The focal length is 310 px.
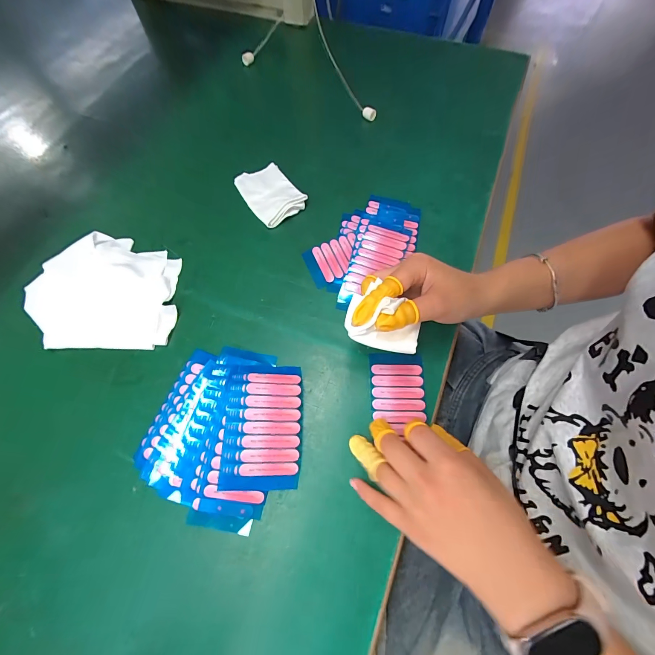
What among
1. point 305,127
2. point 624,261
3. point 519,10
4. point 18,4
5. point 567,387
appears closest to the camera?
point 567,387

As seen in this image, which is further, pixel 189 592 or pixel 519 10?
pixel 519 10

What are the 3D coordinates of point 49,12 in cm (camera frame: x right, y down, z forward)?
(-95.0, -107.7, 104.8)

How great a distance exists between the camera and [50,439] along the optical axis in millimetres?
302

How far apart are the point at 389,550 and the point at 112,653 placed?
0.23 meters

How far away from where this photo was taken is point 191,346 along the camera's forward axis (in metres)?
0.33

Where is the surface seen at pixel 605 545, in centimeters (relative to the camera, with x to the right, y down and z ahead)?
(17.8, 13.9, 19.6)

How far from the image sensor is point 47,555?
264mm

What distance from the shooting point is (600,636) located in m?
0.17

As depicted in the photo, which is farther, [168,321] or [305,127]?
[305,127]

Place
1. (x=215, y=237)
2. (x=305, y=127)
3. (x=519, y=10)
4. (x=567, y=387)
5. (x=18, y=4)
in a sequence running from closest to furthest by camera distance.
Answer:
(x=567, y=387), (x=215, y=237), (x=305, y=127), (x=18, y=4), (x=519, y=10)

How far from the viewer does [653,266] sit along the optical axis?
197 millimetres

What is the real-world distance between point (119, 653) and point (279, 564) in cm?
13.5

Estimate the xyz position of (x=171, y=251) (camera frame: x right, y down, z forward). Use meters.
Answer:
(-0.194, -0.094, 0.381)

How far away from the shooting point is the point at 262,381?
299 millimetres

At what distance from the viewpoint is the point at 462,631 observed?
1.074 feet

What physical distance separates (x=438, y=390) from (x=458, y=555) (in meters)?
0.14

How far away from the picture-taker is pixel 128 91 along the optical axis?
1.683 feet

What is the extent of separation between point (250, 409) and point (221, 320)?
114 millimetres

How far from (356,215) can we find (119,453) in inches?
14.59

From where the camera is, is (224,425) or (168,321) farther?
(168,321)

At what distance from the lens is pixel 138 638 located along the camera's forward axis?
0.799 ft

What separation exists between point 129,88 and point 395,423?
0.67 m
